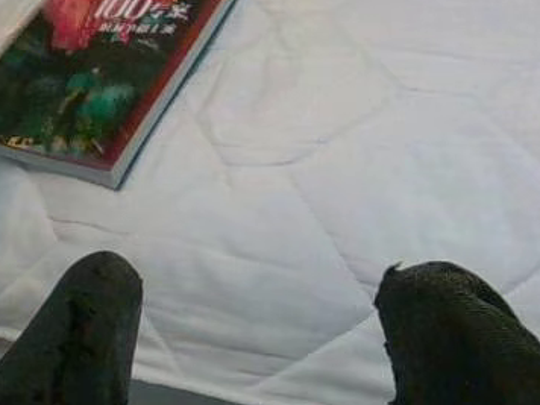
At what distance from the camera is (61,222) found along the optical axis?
1.253 ft

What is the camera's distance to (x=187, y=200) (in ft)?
1.19

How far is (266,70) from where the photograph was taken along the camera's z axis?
0.41 m

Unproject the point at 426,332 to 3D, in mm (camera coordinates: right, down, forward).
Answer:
(21, 18, 85)

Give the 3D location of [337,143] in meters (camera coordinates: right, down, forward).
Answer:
(0.038, -0.034, 0.360)

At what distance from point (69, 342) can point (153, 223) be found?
0.30 m

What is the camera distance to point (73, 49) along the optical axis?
442mm

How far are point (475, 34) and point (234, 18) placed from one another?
16.5 cm

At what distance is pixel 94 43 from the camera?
44.0 cm

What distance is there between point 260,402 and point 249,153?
0.475 feet

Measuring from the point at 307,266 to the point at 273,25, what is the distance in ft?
0.62

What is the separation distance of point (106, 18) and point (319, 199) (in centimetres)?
23.1

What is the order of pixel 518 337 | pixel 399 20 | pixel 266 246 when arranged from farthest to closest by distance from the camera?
pixel 399 20 > pixel 266 246 > pixel 518 337

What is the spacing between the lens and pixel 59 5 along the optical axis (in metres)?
0.48

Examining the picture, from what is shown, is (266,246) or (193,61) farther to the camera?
(193,61)

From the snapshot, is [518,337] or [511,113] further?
[511,113]

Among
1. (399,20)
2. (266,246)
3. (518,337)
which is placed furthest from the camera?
(399,20)

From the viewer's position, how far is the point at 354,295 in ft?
1.07

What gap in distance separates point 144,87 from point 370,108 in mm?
142

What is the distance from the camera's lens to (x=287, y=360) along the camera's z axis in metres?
0.34

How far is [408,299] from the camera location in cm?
9.3

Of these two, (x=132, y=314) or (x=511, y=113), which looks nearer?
(x=132, y=314)

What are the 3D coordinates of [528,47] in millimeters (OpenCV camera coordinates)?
(150, -90, 377)
